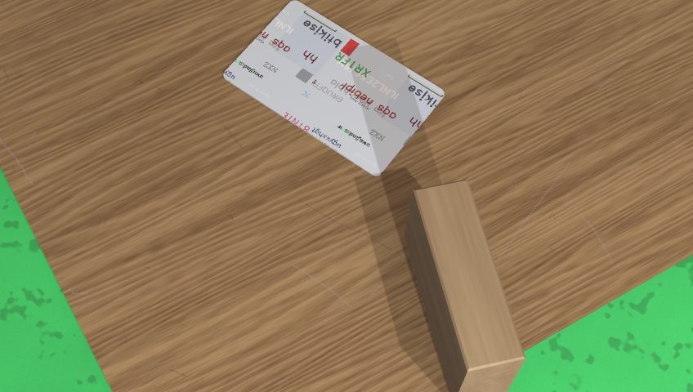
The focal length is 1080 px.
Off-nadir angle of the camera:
27 degrees
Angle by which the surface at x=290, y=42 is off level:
0 degrees
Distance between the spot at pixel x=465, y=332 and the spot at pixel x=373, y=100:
13 cm
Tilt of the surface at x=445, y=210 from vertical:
90 degrees
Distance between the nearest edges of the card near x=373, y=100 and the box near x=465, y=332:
3 cm
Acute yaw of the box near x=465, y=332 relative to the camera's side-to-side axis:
77 degrees
